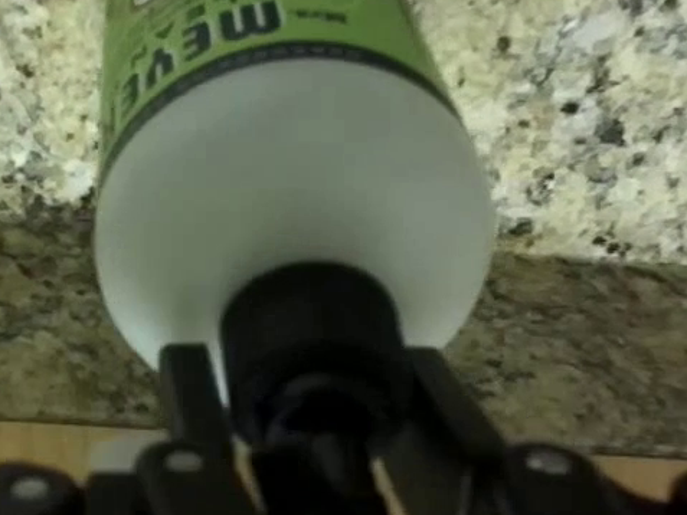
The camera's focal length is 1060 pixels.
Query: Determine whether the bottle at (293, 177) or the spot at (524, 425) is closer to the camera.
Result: Closer: the bottle at (293, 177)
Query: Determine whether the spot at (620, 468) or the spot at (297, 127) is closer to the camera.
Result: Closer: the spot at (297, 127)
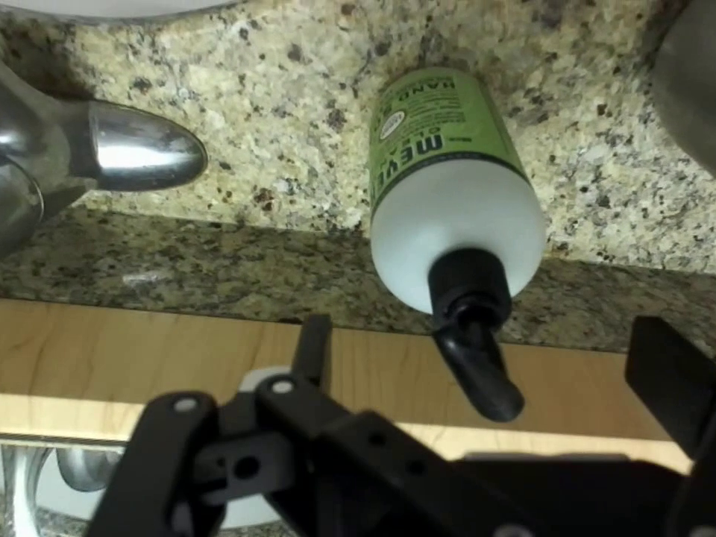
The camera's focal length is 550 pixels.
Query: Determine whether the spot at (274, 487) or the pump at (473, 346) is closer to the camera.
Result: Closer: the spot at (274, 487)
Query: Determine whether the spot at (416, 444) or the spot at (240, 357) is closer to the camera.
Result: Closer: the spot at (416, 444)
